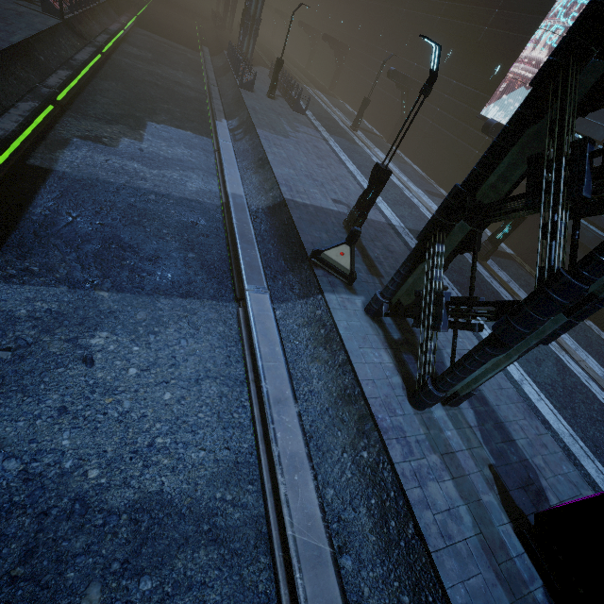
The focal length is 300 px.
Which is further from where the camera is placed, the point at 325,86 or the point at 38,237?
the point at 325,86

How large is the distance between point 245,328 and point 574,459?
8.44 metres

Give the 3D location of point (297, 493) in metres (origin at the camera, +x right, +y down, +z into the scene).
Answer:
(-0.07, 3.03, 4.79)

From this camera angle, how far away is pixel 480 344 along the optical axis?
17.3ft

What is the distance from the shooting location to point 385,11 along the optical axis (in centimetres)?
3081

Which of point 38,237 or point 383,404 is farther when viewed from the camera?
point 38,237

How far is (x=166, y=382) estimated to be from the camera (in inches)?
236

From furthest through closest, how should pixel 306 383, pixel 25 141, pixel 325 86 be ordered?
pixel 325 86
pixel 25 141
pixel 306 383

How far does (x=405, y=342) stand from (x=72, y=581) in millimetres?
7395

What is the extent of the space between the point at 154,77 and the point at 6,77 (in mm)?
10427

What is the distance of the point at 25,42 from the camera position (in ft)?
42.5

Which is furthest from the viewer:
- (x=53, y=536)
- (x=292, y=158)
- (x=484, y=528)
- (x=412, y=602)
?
(x=292, y=158)

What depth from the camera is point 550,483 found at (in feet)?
20.9

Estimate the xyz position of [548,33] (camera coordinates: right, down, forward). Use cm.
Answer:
(1387, -1509, 1697)

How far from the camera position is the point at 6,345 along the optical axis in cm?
539

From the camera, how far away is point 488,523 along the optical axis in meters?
5.23

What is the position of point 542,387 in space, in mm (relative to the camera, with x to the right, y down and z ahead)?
(7034, 2501, 8844)

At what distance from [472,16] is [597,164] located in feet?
51.0

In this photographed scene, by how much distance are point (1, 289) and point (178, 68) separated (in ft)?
82.2

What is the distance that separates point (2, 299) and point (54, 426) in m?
3.01

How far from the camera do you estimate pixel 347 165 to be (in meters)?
17.7

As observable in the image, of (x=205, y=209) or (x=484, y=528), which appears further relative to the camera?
(x=205, y=209)

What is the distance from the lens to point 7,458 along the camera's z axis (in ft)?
14.3
